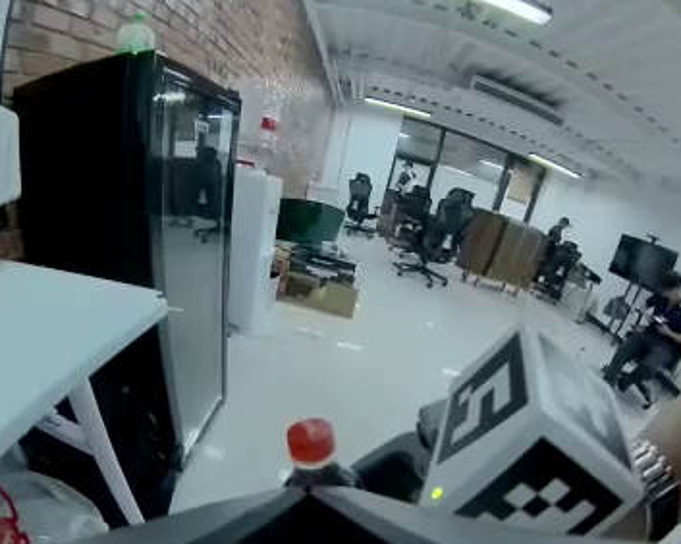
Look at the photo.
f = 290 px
Q1. Measure how much further back point (373, 379) is relative to point (371, 462).
A1. roughly 125.4 centimetres

Q2. What is the depth value of point (292, 136)?
A2. roughly 305.6 centimetres

Q3. What's the camera's distance to point (166, 404)?
A3. roughly 55.7 centimetres

